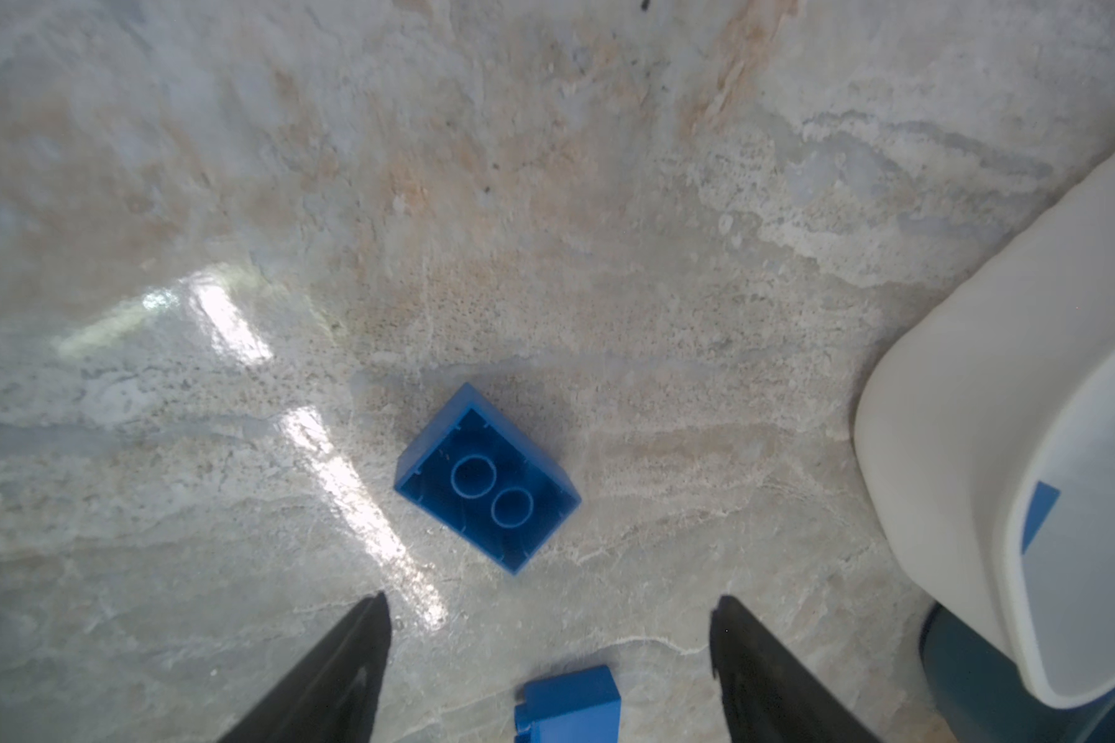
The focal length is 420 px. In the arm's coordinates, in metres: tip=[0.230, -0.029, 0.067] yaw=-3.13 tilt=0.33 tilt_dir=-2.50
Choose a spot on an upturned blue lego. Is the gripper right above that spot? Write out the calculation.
Upturned blue lego: at (486, 478)
Where the gripper would land: (511, 518)
Error right in the image ≈ -0.007 m
Error up in the image ≈ 0.014 m
Image right, in the arm's axes = (cos(yaw), sin(yaw)) = (cos(-3.13), sin(-3.13)) = (-1.000, -0.012)
Image up, in the arm's axes = (-sin(yaw), cos(yaw)) = (0.012, -1.000)
Move = error right · image right + error up · image up = -0.007 · (-1.000, -0.012) + 0.014 · (0.012, -1.000) = (0.007, -0.014) m
New position = tip + move = (0.230, -0.029) + (0.007, -0.014) = (0.237, -0.043) m
Distance to move = √(0.007² + (-0.014)²) = 0.016 m
Lined up (within 0.02 m)? 0.016 < 0.02, so yes
